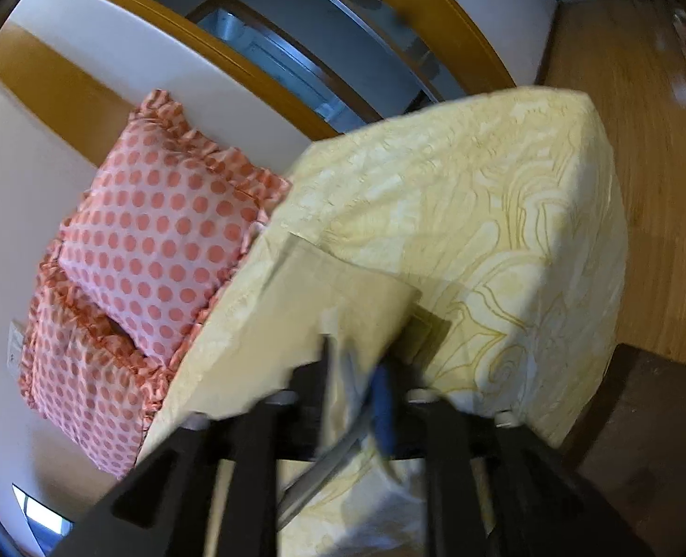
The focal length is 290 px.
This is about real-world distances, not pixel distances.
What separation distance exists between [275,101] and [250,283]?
0.511 m

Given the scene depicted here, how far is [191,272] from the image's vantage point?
0.419m

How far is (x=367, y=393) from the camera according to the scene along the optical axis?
0.323 ft

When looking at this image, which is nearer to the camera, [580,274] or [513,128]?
[580,274]

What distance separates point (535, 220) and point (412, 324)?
0.066 meters

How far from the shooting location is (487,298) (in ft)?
0.308

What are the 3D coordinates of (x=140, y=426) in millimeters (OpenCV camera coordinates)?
(-449, 328, 451)

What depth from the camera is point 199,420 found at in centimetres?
6.7

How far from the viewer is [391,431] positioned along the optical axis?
7.1 cm

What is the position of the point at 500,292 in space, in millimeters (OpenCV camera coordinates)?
(56, 5, 91)

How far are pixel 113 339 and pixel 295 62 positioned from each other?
2.530 meters

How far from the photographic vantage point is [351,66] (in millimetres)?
2045

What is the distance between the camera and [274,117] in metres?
0.599

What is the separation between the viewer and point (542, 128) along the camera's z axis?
104 mm

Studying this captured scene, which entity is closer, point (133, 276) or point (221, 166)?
point (133, 276)

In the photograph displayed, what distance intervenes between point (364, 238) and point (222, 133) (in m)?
0.567

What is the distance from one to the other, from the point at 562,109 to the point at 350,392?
0.569 feet

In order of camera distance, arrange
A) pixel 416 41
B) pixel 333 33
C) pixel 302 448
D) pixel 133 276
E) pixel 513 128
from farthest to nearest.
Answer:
pixel 333 33 > pixel 416 41 > pixel 133 276 > pixel 513 128 > pixel 302 448

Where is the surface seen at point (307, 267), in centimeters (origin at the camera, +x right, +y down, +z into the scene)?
(-2.6, -0.8, 20.6)

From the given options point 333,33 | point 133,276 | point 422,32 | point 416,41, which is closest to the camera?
point 133,276

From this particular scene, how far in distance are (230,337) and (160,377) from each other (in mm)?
355

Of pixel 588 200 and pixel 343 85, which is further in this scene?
pixel 343 85

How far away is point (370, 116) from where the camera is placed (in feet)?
7.449
